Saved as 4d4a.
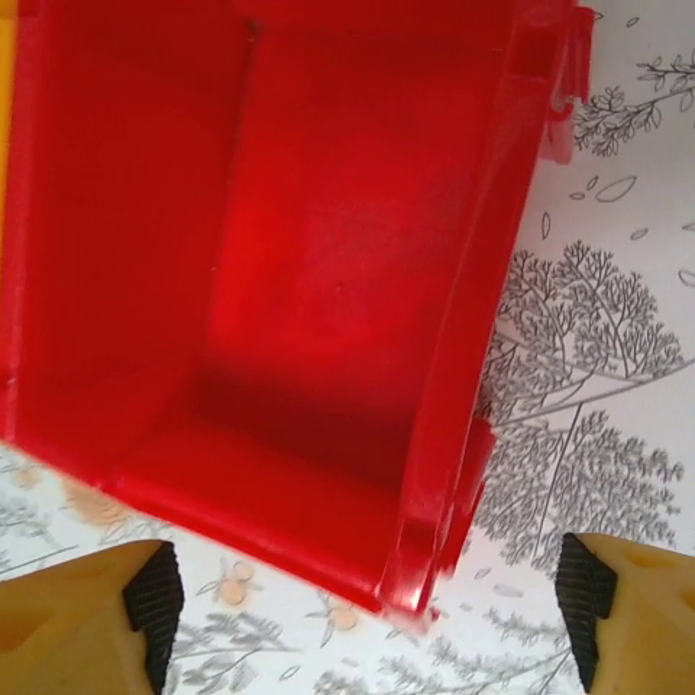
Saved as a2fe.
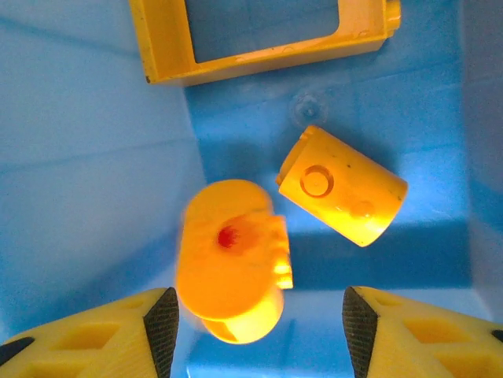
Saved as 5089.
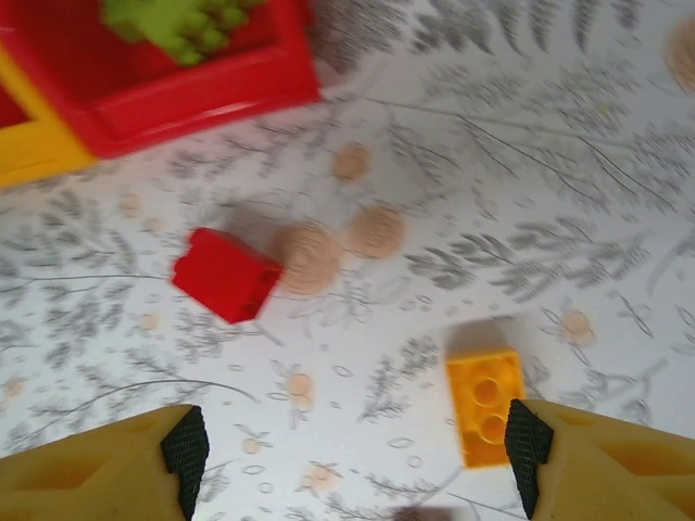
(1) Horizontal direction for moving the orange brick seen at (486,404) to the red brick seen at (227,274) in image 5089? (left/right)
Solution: Left
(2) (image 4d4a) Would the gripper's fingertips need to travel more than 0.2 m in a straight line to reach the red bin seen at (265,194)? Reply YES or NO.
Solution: NO
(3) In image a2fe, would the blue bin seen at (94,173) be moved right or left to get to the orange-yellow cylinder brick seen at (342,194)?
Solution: Right
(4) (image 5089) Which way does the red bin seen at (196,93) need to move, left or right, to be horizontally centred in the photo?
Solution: Right
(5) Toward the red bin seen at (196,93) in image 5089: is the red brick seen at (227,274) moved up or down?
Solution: Up
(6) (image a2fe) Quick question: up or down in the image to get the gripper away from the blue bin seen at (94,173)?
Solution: Down
